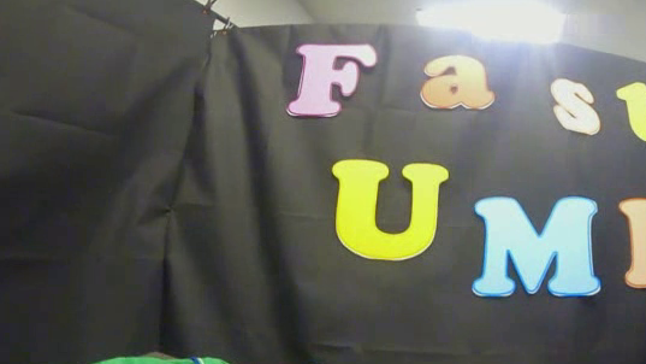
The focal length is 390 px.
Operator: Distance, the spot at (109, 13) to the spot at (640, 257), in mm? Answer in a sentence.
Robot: The real-world distance between the spot at (109, 13) and the spot at (640, 257) is approximately 1761 mm.
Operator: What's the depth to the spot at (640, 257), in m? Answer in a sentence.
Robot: The spot at (640, 257) appears at a camera distance of 0.848 m.
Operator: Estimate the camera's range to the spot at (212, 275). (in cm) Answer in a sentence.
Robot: Along the camera's viewing axis, the spot at (212, 275) is 102.0 cm out.
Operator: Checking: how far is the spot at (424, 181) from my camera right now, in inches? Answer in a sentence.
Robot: The spot at (424, 181) sits 42.9 in from the camera.
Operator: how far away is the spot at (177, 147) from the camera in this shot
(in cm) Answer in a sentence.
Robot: From the lens, the spot at (177, 147) is about 113.9 cm away.
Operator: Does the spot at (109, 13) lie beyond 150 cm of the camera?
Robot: no
